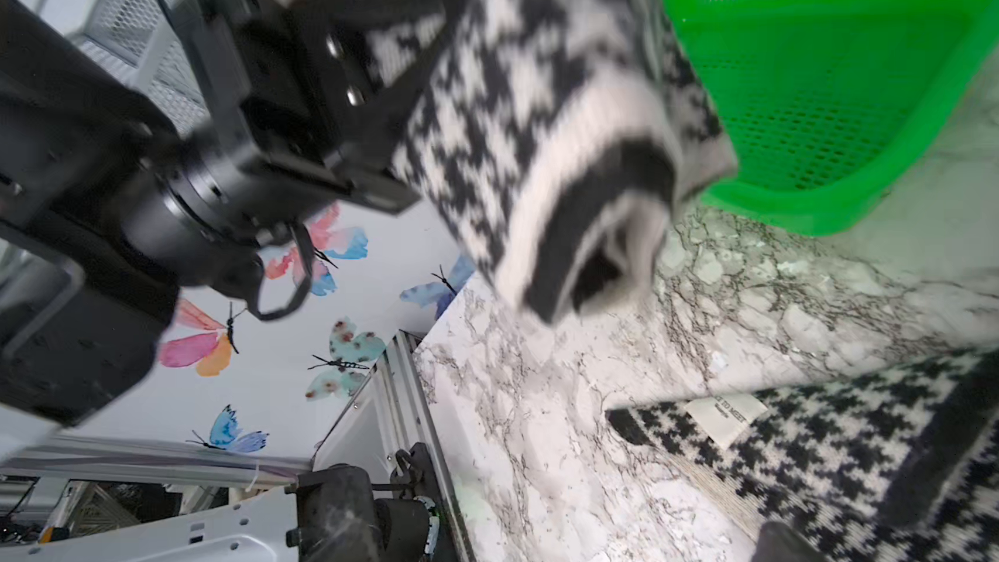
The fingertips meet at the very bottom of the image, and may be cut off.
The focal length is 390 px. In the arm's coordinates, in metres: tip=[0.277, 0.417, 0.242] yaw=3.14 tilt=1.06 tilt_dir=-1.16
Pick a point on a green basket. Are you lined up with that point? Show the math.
Green basket: pixel (837, 64)
Going straight down, the gripper lands at: (759, 543)
Offset right in the image ≈ 0.137 m
Offset up in the image ≈ 0.342 m
Image right, in the arm's axes = (cos(yaw), sin(yaw)) = (cos(3.14), sin(3.14)) = (-1.000, 0.002)
Image up, in the arm's axes = (-sin(yaw), cos(yaw)) = (-0.002, -1.000)
Move = offset right × image right + offset up × image up = 0.137 × (-1.000, 0.002) + 0.342 × (-0.002, -1.000) = (-0.138, -0.342) m
Goal = tip + move = (0.277, 0.417) + (-0.138, -0.342) = (0.139, 0.075) m
Distance to move = √((-0.138)² + (-0.342)²) = 0.369 m
Lined up (within 0.02 m)? 0.369 ≥ 0.02, so no
